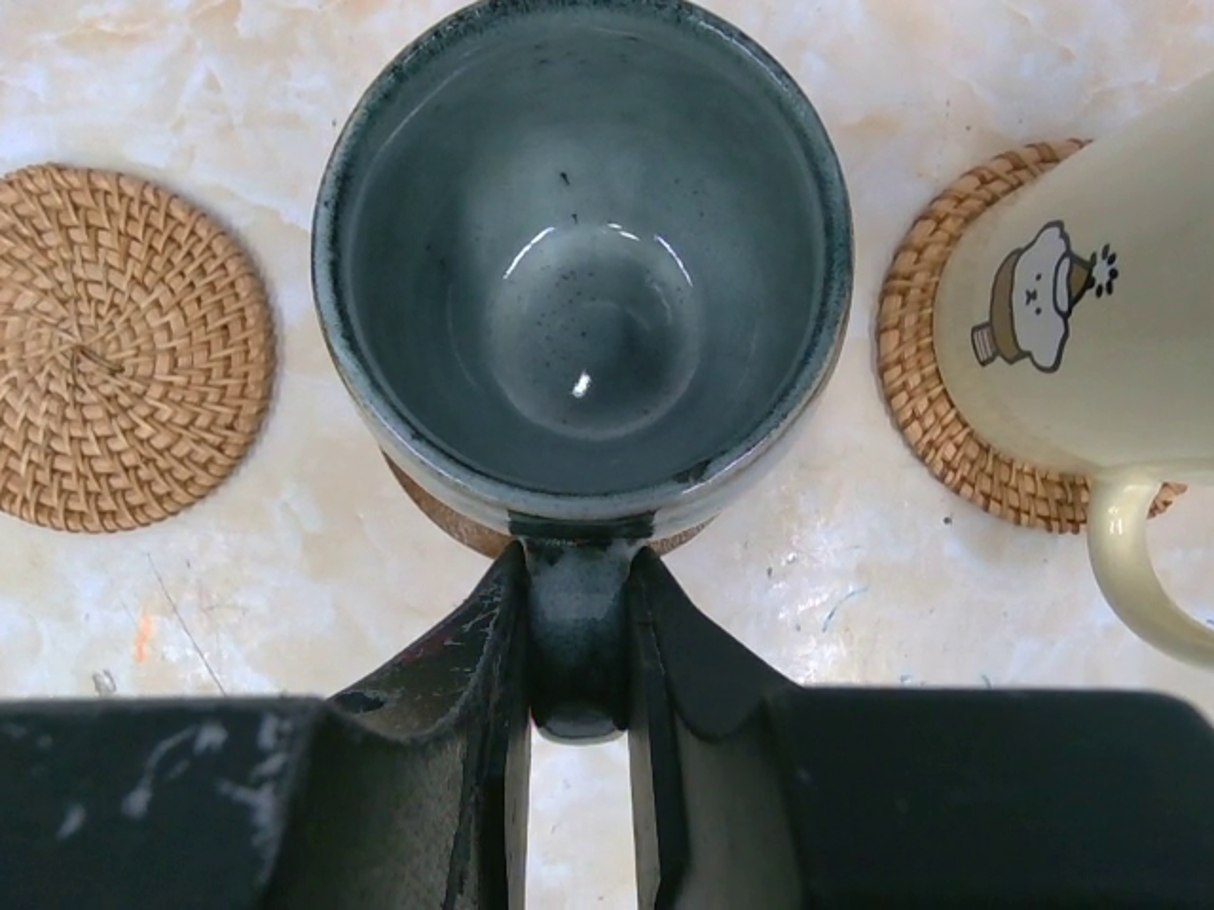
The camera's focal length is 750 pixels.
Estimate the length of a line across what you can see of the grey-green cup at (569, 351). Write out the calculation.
True span ≈ 7.6 cm
Edge pixels: (389, 454), (844, 195)
Span in pixels = sqrt((844 - 389)^2 + (454 - 195)^2) = 524 px
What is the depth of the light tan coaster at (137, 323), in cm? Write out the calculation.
True span ≈ 9.2 cm
Edge pixels: (137, 181), (137, 526)
Span in pixels = 526 - 181 = 345 px
Distance from the camera = focal length * true span / span in pixels = 750 * 9.2 / 345 = 20.0 cm
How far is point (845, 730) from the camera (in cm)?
3.9
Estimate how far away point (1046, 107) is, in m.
0.206
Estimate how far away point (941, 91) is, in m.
0.205
